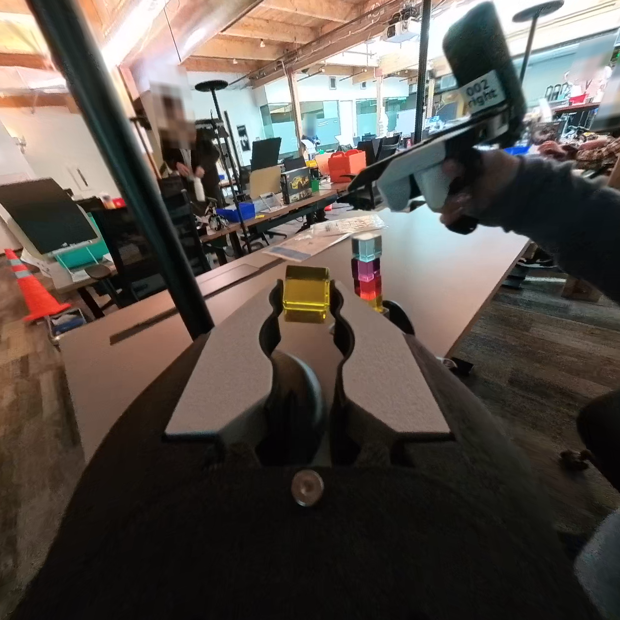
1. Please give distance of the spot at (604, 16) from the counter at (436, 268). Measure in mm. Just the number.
6310
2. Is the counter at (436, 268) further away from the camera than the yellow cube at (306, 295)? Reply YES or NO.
YES
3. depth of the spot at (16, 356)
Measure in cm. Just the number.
222.8
